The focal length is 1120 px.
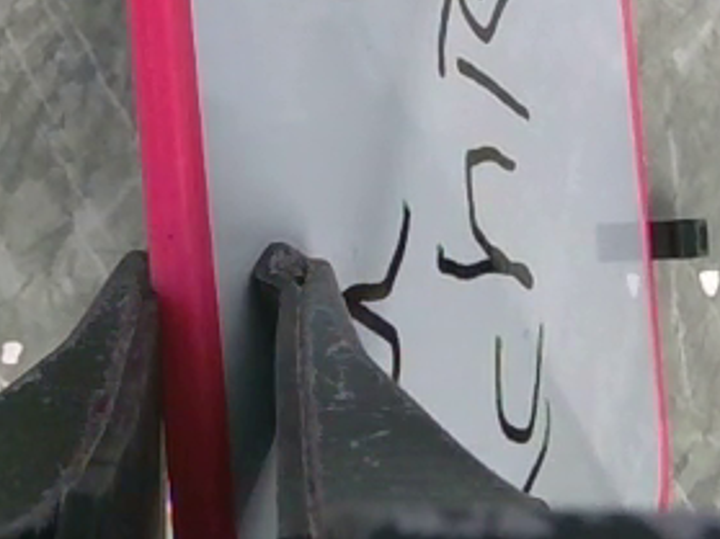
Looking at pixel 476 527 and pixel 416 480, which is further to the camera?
pixel 416 480

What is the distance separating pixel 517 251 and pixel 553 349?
3.5 cm

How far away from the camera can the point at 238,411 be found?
5.13 inches

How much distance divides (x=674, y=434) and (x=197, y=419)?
318mm

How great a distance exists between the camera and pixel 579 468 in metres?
0.279

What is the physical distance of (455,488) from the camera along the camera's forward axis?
3.09 inches

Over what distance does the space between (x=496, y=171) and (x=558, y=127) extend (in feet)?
0.166

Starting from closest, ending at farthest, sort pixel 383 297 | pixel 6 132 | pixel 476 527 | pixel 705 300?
pixel 476 527
pixel 383 297
pixel 6 132
pixel 705 300

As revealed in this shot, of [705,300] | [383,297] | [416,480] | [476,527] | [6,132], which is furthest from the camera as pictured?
[705,300]

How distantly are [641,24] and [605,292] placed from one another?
13.4 centimetres

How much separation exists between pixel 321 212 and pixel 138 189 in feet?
0.654

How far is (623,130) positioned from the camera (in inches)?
13.03

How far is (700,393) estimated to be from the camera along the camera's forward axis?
0.415 metres

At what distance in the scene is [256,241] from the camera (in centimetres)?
13.9

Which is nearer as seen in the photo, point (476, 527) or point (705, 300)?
point (476, 527)

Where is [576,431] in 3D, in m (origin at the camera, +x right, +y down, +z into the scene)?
(0.052, 0.038, 0.280)

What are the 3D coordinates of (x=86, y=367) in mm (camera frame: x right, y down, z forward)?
(-25, 9, 101)

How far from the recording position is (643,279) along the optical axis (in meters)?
0.349

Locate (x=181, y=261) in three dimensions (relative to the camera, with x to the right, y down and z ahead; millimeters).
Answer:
(-20, -1, 125)

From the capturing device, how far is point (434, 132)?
0.201 meters

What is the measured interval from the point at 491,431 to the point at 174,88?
0.120 m

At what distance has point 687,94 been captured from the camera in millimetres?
406
